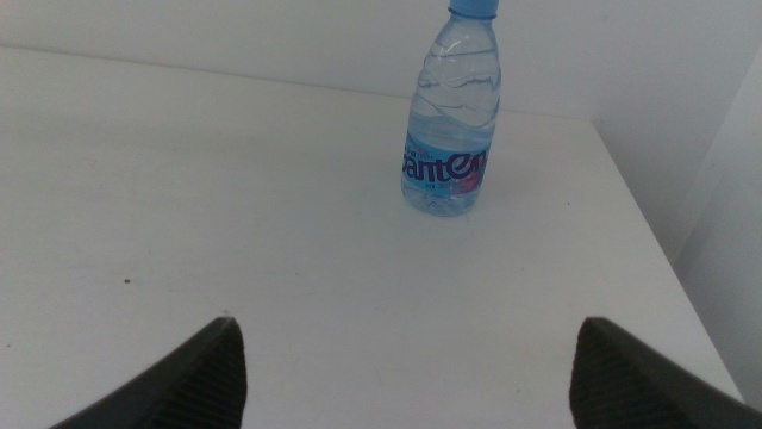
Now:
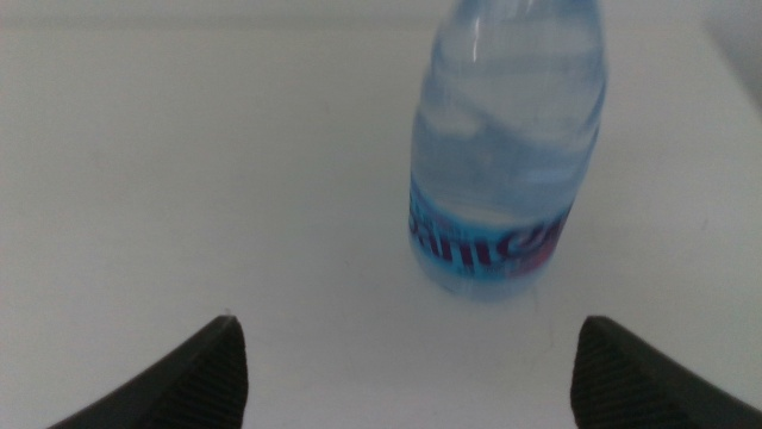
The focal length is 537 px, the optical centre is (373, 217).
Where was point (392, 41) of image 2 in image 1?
[398, 104]
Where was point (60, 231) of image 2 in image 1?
[194, 156]
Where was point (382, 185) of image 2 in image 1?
[386, 163]
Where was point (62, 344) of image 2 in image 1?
[199, 198]
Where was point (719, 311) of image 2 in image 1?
[570, 234]
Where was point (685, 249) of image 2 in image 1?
[557, 210]
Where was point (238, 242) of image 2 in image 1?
[299, 174]
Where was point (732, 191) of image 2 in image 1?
[592, 192]
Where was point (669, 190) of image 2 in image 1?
[555, 187]
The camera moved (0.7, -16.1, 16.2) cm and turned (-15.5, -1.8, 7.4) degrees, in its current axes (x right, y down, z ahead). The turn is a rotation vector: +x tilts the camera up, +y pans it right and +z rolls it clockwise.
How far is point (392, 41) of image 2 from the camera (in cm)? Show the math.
Same point in image 1: (398, 104)
Lens distortion: small
Without the rotation = (398, 104) rotated by (15.5, 1.8, -7.4) degrees = (392, -65)
Parallax in y = -65 − 41 = -106 px
Pixels from centre = -65 − 217 = -282 px
Depth = (focal length × move down − pixels from centre × move ahead) / parallax = (537 × (-16.1) − (-282) × 16.2) / (-106) = (-8645.7 − (-4568.4)) / (-106) = -4077.3 / (-106) = 38.5 cm
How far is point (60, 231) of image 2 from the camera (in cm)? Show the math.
Same point in image 1: (194, 156)
Lens distortion: small
Without the rotation = (194, 156) rotated by (15.5, 1.8, -7.4) degrees = (185, 27)
Parallax in y = 27 − 231 = -204 px
Pixels from centre = 27 − 217 = -190 px
Depth = (focal length × move down − pixels from centre × move ahead) / parallax = (537 × (-16.1) − (-190) × 16.2) / (-204) = (-8645.7 − (-3078)) / (-204) = -5567.7 / (-204) = 27.3 cm
